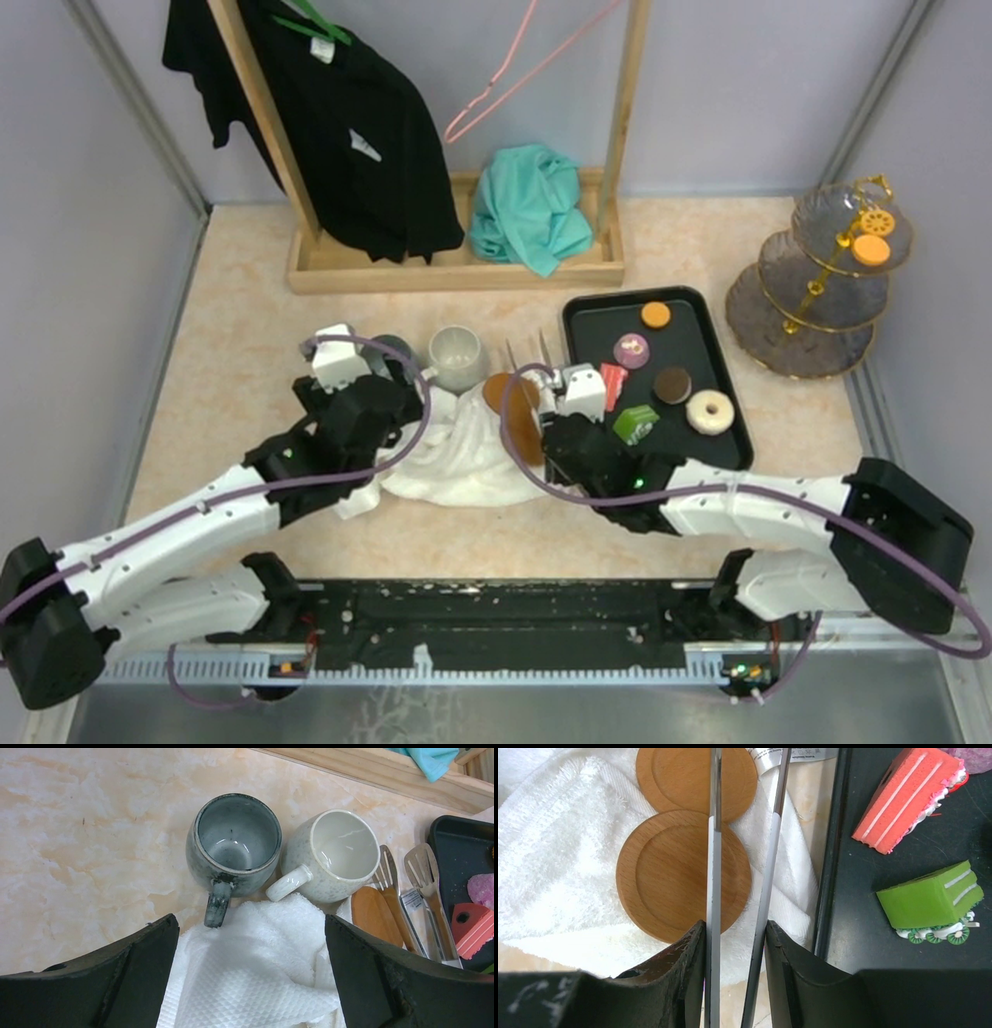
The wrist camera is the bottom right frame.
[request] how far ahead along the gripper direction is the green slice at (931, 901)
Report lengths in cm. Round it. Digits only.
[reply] 1
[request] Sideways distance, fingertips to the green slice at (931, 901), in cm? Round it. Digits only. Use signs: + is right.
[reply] +12
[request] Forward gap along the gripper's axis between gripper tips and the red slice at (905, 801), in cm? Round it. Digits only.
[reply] 8
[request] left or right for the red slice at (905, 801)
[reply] right
